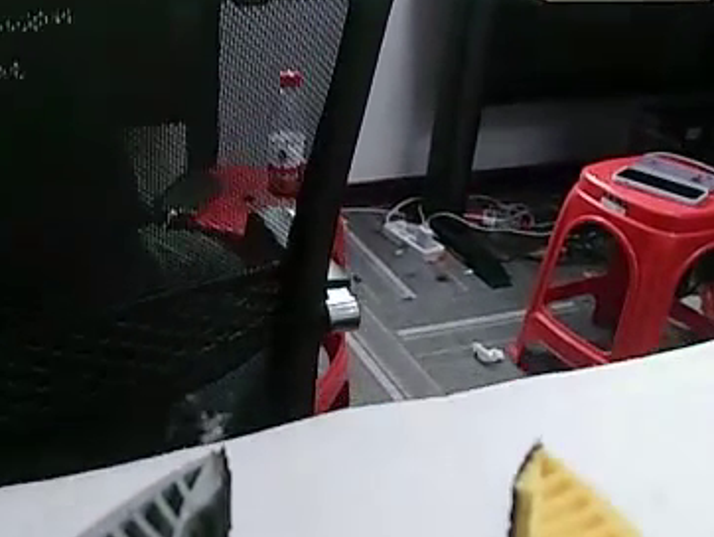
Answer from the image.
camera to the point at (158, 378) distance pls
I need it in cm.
about 68.7 centimeters
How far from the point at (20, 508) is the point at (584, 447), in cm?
about 28.3 centimeters
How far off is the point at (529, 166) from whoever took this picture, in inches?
about 88.8 inches
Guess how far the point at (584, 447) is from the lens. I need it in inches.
about 18.7 inches
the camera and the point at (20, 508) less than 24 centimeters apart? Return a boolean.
false
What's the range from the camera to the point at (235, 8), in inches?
about 22.5 inches
